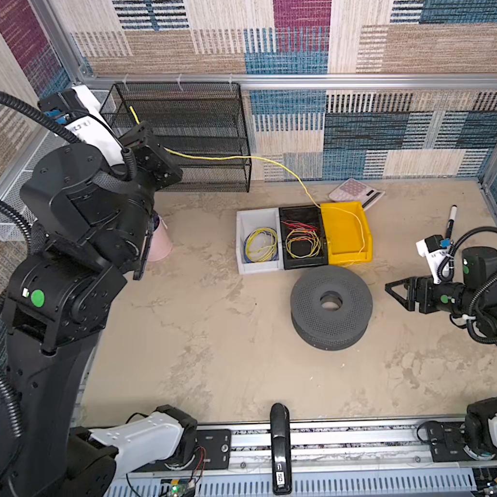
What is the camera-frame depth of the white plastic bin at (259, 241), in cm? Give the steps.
Edge pixels: (257, 208), (261, 274)
Physical span ~ 19.8 cm
Apparent span = sqrt((261 - 257)**2 + (274 - 208)**2) = 66 px
Focal length ~ 370 px
Depth = focal length * physical span / apparent span = 370 * 19.8 / 66 = 111.0 cm
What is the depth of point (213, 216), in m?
1.147
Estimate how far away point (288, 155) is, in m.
1.197
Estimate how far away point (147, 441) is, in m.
0.555
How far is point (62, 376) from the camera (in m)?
0.343
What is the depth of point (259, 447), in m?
0.755
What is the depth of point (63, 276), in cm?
32.5
